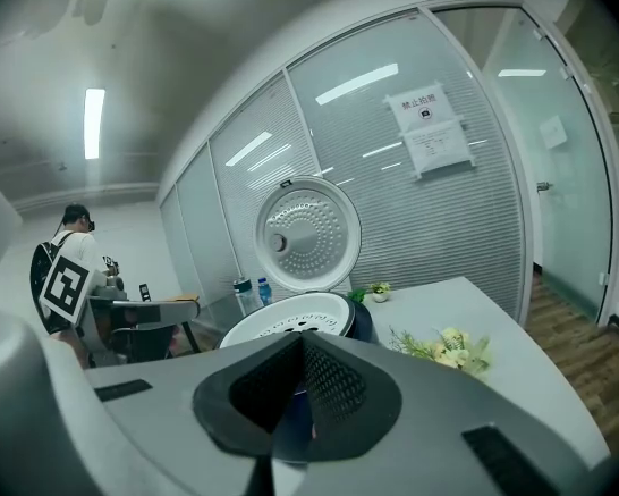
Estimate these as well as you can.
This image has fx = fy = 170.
Tell me if pixel x=168, y=328 is farther away than pixel x=219, y=199. no
What distance separates pixel x=178, y=311 from pixel x=425, y=199? Use cm. Roughly is fine. 104
If I'm looking through this camera, how far away is pixel x=178, y=311? Use cm. Roughly is fine. 16
From where the camera stands, is pixel x=316, y=170 or pixel x=183, y=279 closer? pixel x=316, y=170
At what distance from the camera does pixel x=425, y=199 appear? Use cm. Roughly is fine. 79
Is pixel x=228, y=170 less than 70 centimeters away from where the picture was taken? no
